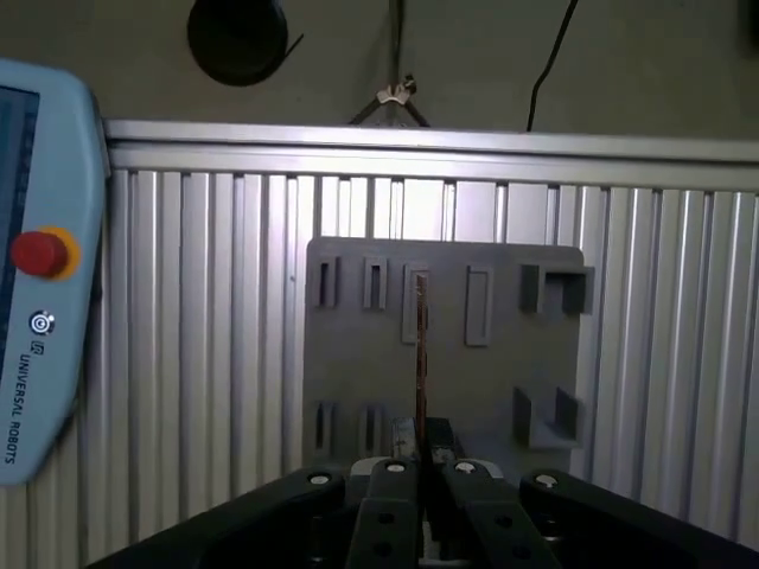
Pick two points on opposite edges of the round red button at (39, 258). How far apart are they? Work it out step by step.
Real size: about 2.9 cm
Edges: (39, 231), (39, 276)
Apparent size = 276 - 231 = 45 px
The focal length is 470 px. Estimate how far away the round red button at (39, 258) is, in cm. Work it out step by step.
Depth = focal length * real size / apparent size = 470 * 2.9 / 45 = 30.3 cm
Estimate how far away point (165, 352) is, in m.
0.355
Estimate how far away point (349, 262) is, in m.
0.344
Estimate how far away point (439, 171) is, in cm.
35.0
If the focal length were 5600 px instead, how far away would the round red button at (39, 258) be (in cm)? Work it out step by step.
Depth = focal length * real size / apparent size = 5600 * 2.9 / 45 = 360.9 cm
